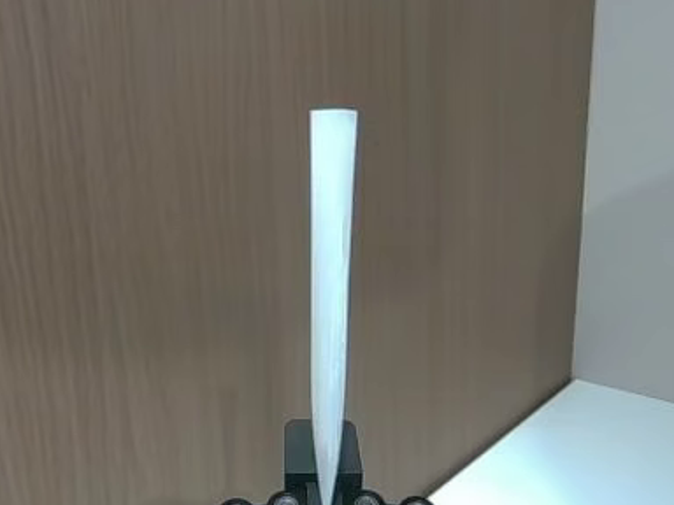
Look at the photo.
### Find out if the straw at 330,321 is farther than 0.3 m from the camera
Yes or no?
No.

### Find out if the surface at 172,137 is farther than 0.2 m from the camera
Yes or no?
Yes.

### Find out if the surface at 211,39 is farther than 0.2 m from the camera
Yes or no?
Yes.

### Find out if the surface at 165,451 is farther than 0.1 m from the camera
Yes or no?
Yes.

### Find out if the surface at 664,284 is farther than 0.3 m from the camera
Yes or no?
Yes.

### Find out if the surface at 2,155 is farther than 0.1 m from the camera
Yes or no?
Yes.

